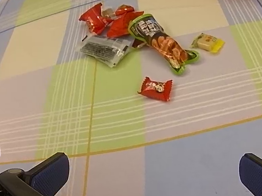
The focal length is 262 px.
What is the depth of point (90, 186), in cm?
28.1
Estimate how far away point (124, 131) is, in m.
0.319
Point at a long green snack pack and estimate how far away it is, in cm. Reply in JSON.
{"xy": [164, 41], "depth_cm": 35.5}
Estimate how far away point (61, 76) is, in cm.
40.4
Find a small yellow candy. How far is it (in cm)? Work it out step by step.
Location: (208, 42)
Edges: (194, 39), (222, 47)
Size in the image = sqrt((222 - 194)^2 + (47 - 39)^2) = 29 px
True size: about 4.3 cm
Distance from the camera = focal length * true size / size in the image = 262 * 4.3 / 29 = 38.8 cm
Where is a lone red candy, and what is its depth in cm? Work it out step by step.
Location: (156, 89)
Edges: (141, 85), (171, 91)
Size in the image = sqrt((171 - 141)^2 + (91 - 85)^2) = 31 px
True size: about 3.9 cm
Distance from the camera = focal length * true size / size in the image = 262 * 3.9 / 31 = 33.0 cm
